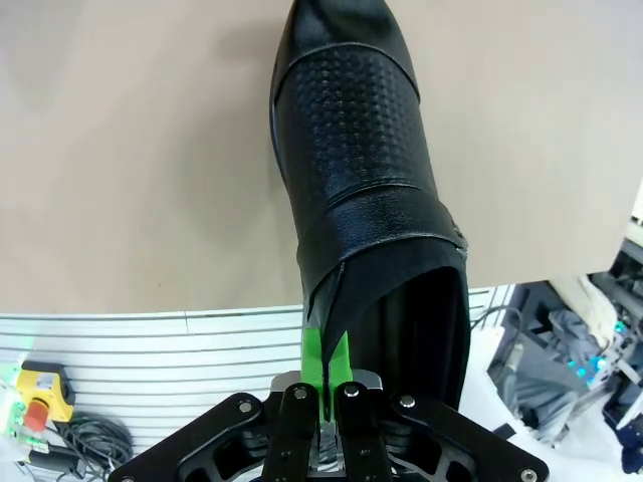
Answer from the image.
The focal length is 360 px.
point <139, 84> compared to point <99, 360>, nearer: point <139, 84>
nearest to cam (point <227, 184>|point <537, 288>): point <227, 184>
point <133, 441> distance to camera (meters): 0.542
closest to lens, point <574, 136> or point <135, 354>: point <574, 136>
